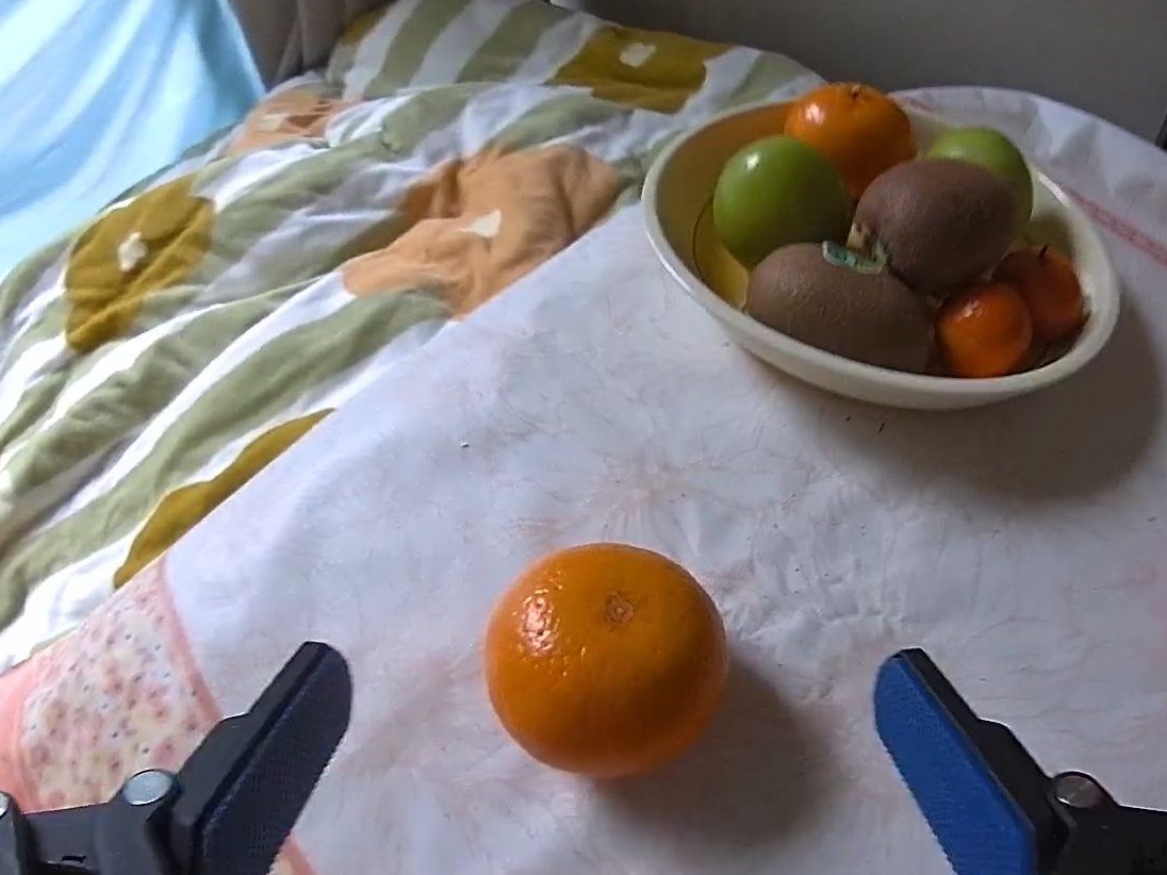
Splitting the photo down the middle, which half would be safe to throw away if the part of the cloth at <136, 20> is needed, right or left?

Right.

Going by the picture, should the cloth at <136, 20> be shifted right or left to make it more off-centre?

Left.

